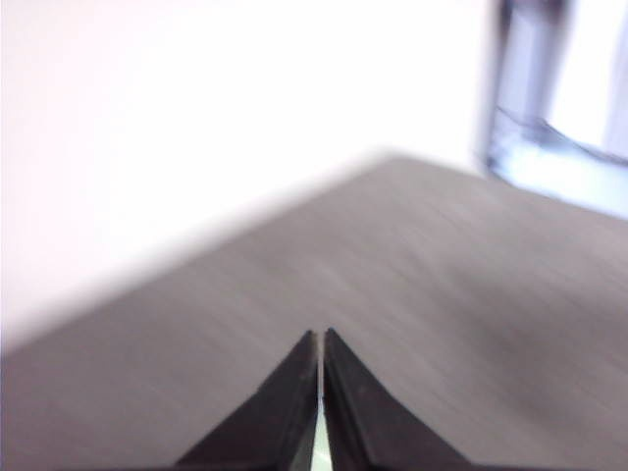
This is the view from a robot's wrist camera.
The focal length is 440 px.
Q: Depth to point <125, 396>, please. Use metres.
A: 0.531 m, roughly.
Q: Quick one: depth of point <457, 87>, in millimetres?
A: Looks like 1143 mm.
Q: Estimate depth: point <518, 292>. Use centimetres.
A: 69.8 cm.
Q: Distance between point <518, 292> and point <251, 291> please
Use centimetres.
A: I'd say 41.7 cm.
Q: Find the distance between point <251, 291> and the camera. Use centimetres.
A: 70.1 cm or so.
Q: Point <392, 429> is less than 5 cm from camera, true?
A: No
